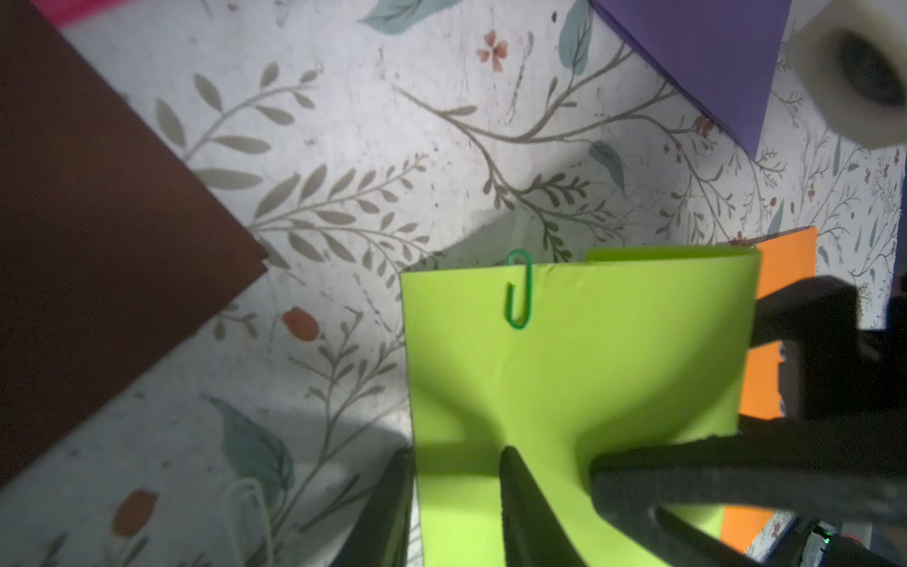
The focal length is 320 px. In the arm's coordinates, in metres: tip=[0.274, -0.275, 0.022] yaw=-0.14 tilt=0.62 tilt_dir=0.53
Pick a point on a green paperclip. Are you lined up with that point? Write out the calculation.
Green paperclip: pixel (519, 289)
Spot straight below the gripper: (448, 456)
Error right in the picture ≈ 0.020 m
Error up in the picture ≈ 0.048 m
Picture right, in the arm's axes = (cos(yaw), sin(yaw)) = (cos(-0.14), sin(-0.14)) = (0.990, -0.140)
Picture up, in the arm's axes = (-sin(yaw), cos(yaw)) = (0.140, 0.990)
Move = error right × picture right + error up × picture up = 0.020 × (0.990, -0.140) + 0.048 × (0.140, 0.990) = (0.027, 0.045) m
New position = tip + move = (0.274, -0.275) + (0.027, 0.045) = (0.301, -0.230) m
Distance to move = √(0.027² + 0.045²) = 0.052 m
Lined up (within 0.02 m)? 0.052 ≥ 0.02, so no
